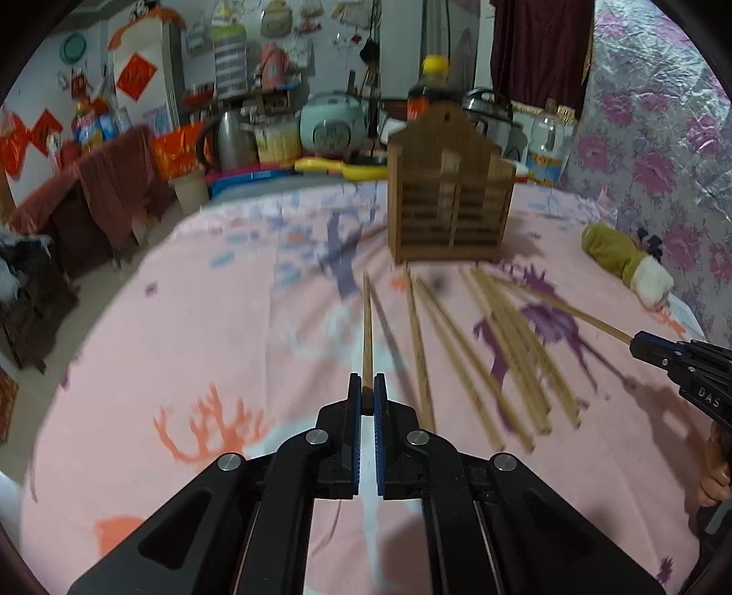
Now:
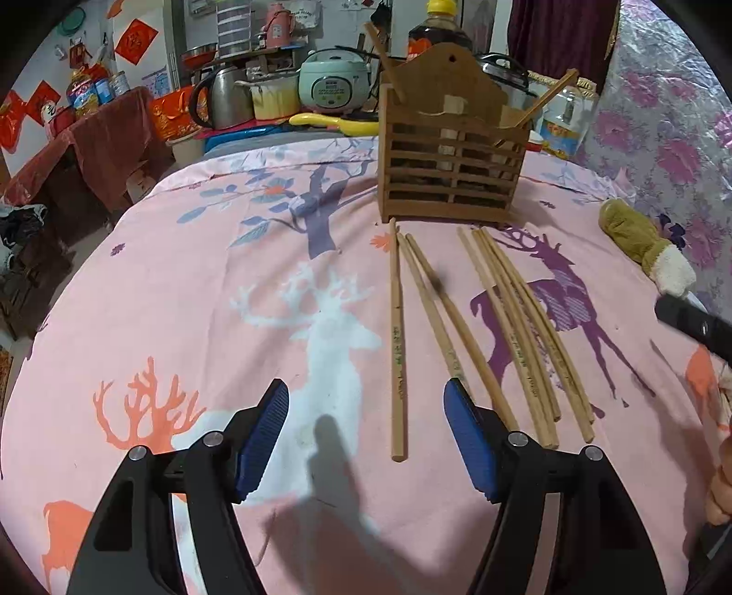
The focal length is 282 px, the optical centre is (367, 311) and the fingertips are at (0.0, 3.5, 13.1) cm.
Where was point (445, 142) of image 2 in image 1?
[445, 195]
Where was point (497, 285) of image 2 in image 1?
[494, 312]
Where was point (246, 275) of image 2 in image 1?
[289, 314]
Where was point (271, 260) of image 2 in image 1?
[309, 302]
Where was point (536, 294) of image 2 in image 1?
[526, 317]
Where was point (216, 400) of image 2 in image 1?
[282, 415]
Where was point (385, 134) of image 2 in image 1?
[396, 193]
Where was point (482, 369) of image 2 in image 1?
[487, 377]
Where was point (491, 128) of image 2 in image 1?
[482, 178]
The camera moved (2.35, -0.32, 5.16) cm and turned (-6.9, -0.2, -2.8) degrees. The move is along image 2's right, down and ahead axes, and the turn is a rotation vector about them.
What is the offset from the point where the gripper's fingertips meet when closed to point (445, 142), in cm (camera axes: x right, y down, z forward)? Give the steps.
In image 1: (445, 195)
Lens distortion: too large to triangulate
Estimated depth ≈ 21.4 cm
Right of the camera ≈ 7.1 cm
Down from the camera ≈ -15.3 cm
Offset = (right, down, depth) - fingertips = (7.1, -15.3, 21.4) - (0.0, 3.5, 13.1) = (7.1, -18.8, 8.3) cm
Between the fingers? no
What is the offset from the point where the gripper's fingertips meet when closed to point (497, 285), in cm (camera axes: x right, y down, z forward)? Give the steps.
In image 1: (494, 312)
Lens distortion: small
With the camera's turn undone = (494, 312) rotated by (6.9, 0.2, 2.8) degrees = (497, 284)
Parallax in y = 284 - 285 = -1 px, too small to triangulate
Estimated depth ≈ 21.2 cm
Right of the camera ≈ 10.6 cm
Down from the camera ≈ -2.2 cm
Offset = (right, down, depth) - fingertips = (10.6, -2.2, 21.2) - (0.0, 3.5, 13.1) = (10.6, -5.7, 8.1) cm
Between the fingers? no
